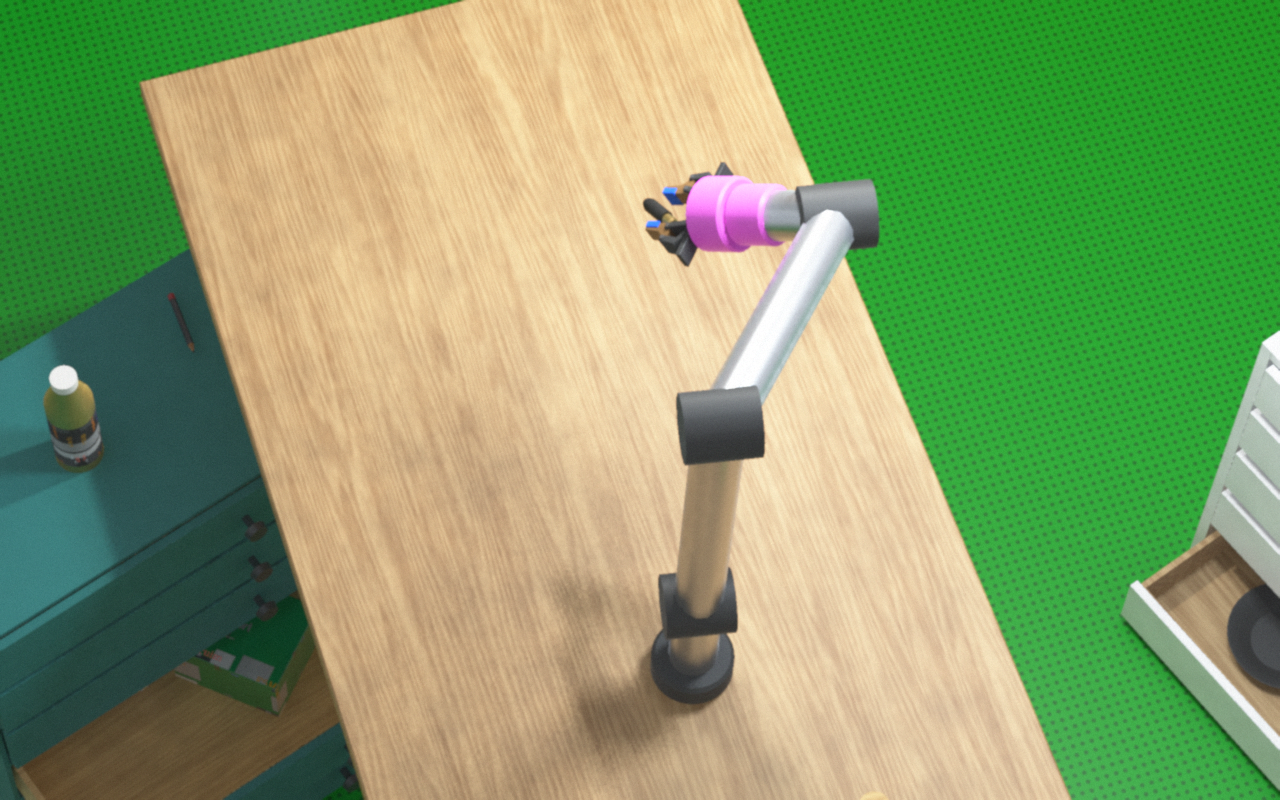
what is distance of the plug at (658,211) to the camera
A. 32.80 m
B. 15.79 m
C. 7.60 m
D. 3.66 m

D

what is distance of the point at (1206,649) to the camera
A. 4.65 m
B. 23.40 m
C. 7.97 m
D. 13.66 m

A

what is distance of the point at (1207,324) to the camera
A. 10.36 m
B. 2.33 m
C. 1.10 m
D. 4.91 m

D

